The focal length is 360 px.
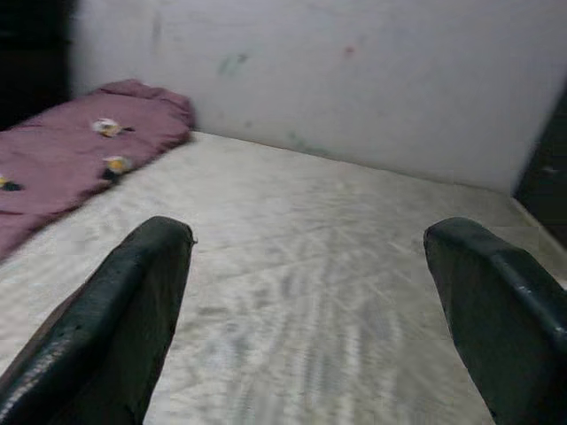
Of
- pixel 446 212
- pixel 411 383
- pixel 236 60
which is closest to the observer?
pixel 411 383

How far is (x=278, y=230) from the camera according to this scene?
33.12 inches

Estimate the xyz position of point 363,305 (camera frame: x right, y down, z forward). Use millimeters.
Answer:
(145, 177, 653)

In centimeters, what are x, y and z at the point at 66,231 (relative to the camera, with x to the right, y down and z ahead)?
(-43.4, 4.8, 72.7)

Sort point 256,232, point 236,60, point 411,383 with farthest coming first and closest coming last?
1. point 236,60
2. point 256,232
3. point 411,383

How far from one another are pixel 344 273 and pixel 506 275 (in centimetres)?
67.7

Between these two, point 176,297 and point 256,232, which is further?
point 256,232

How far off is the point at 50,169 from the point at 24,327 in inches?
20.70

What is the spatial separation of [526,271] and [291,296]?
0.596 metres

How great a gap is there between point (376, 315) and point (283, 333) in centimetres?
17.6

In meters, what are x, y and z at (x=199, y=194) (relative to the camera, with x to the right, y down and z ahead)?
(-0.217, -0.034, 0.945)

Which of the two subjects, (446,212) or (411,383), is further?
(446,212)

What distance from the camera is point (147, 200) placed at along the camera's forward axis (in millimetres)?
881

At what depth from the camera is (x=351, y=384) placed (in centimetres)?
50.1

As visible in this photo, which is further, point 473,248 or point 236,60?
point 236,60

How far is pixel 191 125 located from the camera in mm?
1408

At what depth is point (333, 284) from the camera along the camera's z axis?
0.693 m

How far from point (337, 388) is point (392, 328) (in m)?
0.165

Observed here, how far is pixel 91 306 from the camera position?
61 millimetres

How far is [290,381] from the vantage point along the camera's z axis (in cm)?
49.3

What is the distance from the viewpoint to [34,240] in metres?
0.686

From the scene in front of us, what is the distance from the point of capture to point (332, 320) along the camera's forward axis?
0.607 meters

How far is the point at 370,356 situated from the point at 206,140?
1.004 meters
